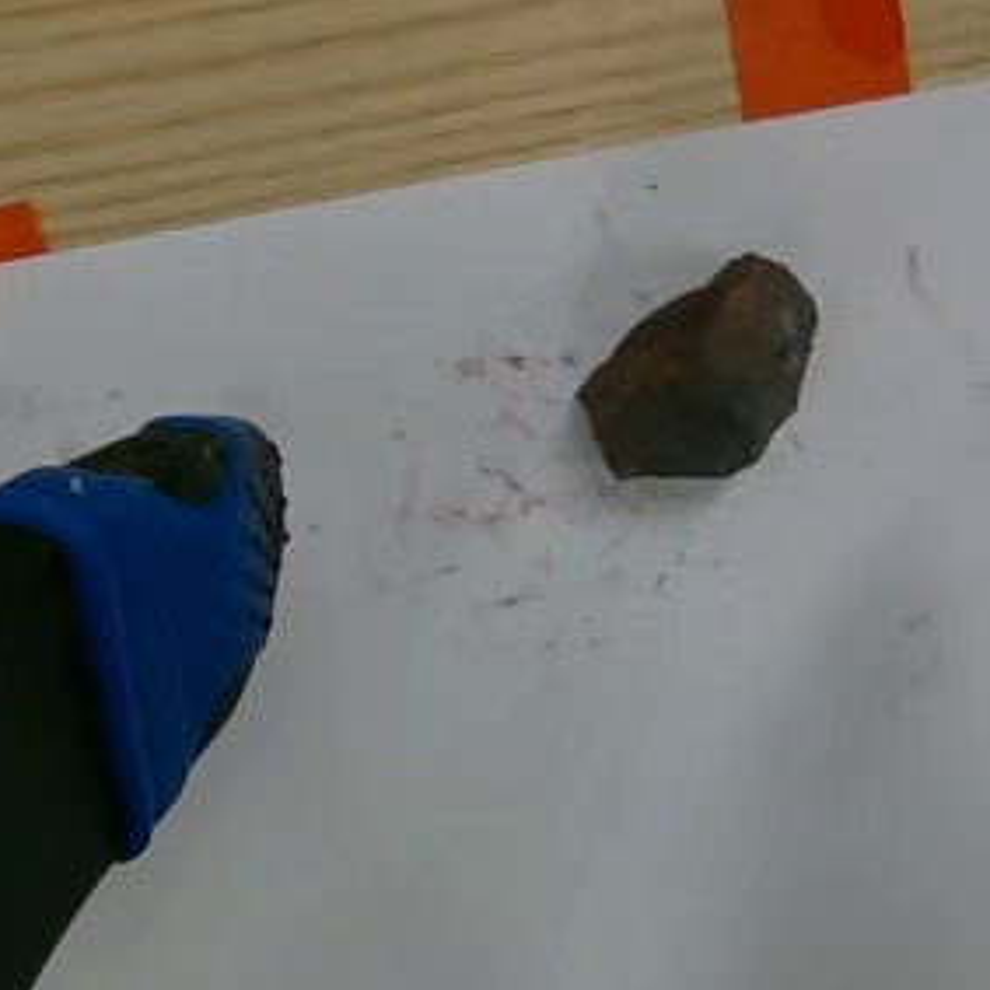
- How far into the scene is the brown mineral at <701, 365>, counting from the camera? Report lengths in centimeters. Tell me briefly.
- The estimated depth of the brown mineral at <701, 365> from the camera is 14cm.
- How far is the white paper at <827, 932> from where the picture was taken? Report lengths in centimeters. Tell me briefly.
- The white paper at <827, 932> is at a depth of 18cm.
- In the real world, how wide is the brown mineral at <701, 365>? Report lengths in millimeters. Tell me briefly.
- The real-world width of the brown mineral at <701, 365> is close to 20mm.
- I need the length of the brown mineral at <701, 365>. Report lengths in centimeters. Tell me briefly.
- Physically, the brown mineral at <701, 365> is about 3cm in length.
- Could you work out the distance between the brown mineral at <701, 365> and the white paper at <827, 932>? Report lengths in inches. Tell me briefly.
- From the brown mineral at <701, 365> to the white paper at <827, 932> it is 3in.
